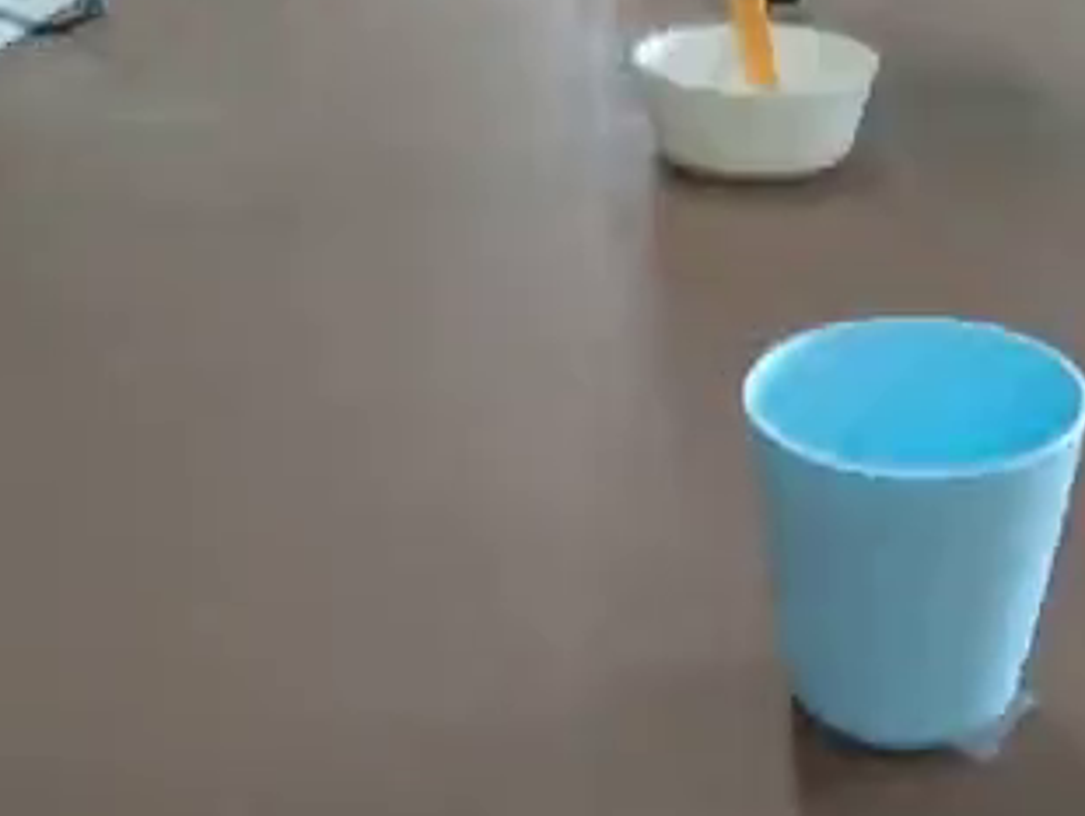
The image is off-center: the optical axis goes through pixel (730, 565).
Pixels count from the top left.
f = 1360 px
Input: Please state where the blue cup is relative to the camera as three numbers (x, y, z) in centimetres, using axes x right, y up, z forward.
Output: (4.4, 3.0, 32.6)
